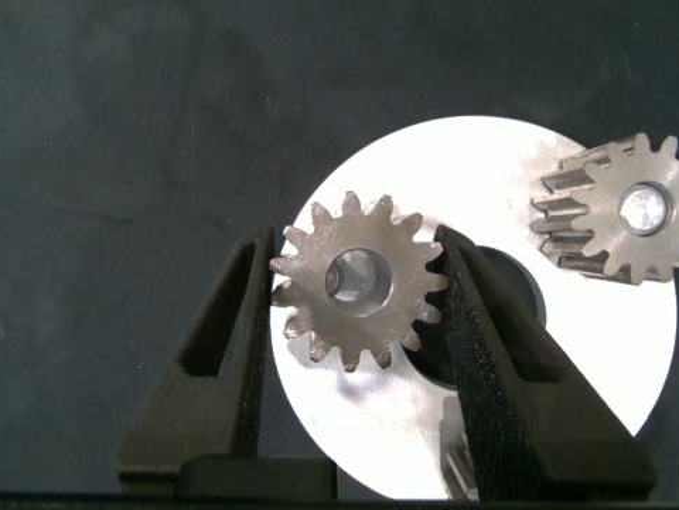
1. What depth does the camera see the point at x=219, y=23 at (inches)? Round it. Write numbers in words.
six inches
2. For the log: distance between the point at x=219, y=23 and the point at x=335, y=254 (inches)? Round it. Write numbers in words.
four inches
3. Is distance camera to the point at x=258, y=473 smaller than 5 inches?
yes
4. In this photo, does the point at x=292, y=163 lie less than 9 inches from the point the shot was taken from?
yes
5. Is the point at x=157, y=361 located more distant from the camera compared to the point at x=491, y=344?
yes
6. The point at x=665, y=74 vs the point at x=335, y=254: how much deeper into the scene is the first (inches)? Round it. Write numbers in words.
two inches
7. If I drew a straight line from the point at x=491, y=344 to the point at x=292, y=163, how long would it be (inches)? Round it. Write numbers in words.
four inches
